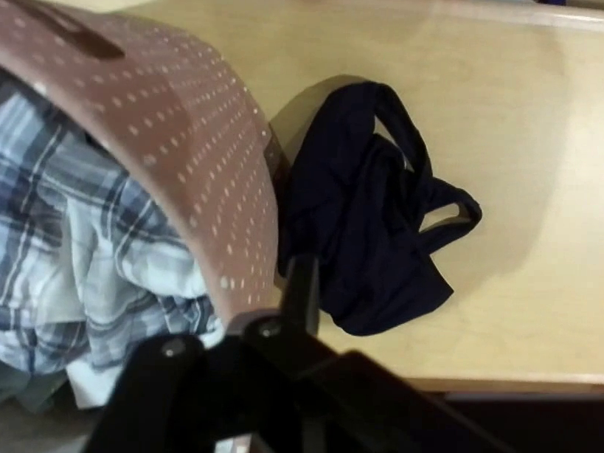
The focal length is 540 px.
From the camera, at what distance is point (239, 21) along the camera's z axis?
0.634 metres

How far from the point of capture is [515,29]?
0.623m

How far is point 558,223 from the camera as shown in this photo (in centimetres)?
70.3

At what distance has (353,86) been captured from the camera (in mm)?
625

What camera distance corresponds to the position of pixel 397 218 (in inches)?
24.48

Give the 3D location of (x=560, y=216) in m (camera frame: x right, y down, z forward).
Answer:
(0.350, -0.014, 0.700)

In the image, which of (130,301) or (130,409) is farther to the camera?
(130,301)

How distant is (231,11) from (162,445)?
24.24 inches

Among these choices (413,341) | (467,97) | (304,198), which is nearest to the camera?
(304,198)

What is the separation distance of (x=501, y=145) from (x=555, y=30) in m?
0.150

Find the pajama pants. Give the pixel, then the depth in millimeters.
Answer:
(15, 200), 377 millimeters

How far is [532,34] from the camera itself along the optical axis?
62.3cm

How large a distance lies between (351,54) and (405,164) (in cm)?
14.5

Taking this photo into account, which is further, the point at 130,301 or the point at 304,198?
the point at 304,198

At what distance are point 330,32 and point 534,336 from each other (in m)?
0.507

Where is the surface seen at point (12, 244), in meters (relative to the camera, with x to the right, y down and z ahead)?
(-0.190, 0.012, 0.384)

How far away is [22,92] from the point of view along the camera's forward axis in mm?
362

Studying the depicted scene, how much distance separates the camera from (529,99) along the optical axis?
65.0 cm
